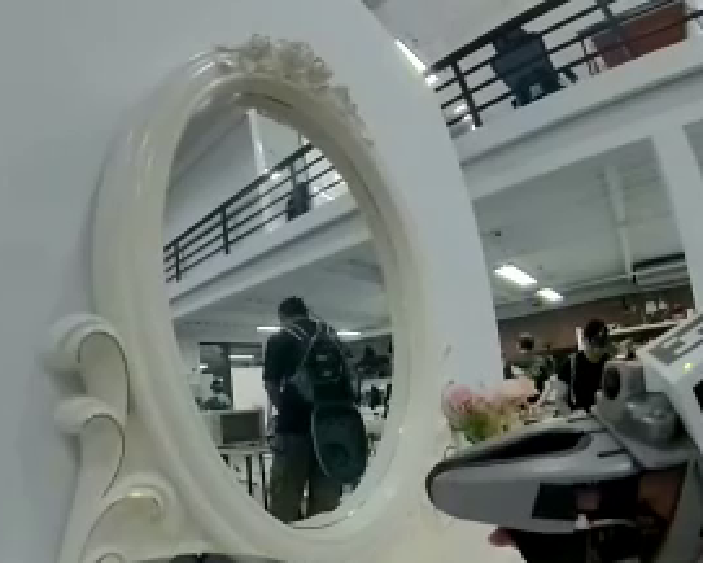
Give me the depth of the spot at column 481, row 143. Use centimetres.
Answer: 329.5
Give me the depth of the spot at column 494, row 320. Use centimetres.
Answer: 114.5
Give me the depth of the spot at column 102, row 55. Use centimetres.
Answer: 36.7
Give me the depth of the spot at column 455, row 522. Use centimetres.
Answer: 63.9
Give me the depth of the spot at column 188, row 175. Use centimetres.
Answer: 38.8
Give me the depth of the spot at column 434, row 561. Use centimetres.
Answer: 50.0
